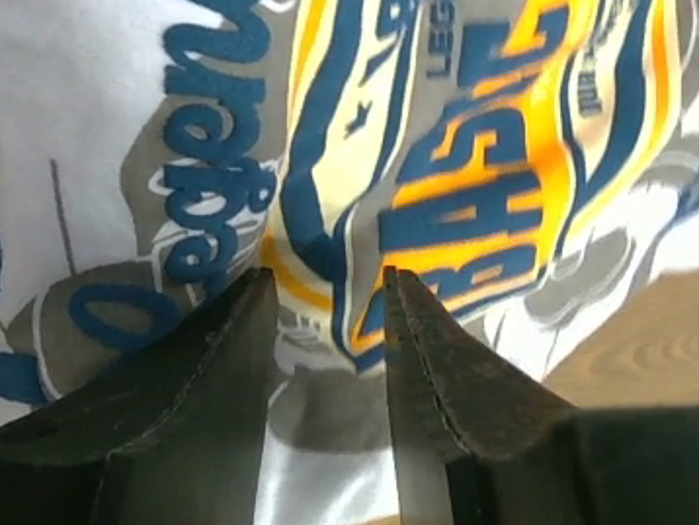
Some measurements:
Query: What's the camera's distance to pixel (649, 479)? A rough figure will do.
Result: 33 mm.
Query: how far is it pixel (123, 436) to pixel (649, 479)
A rough figure will do.
Result: 52 mm.
Query: What's the distance between pixel (561, 219) and pixel (98, 350)? A rough figure will do.
Result: 106 mm.
Query: Not the pixel distance, the real one: how far is pixel (524, 203) from pixel (149, 40)? A rough figure will do.
Result: 96 mm.
Query: Tell me the distance between the camera and pixel (524, 203). A rough figure will do.
Result: 163 mm.
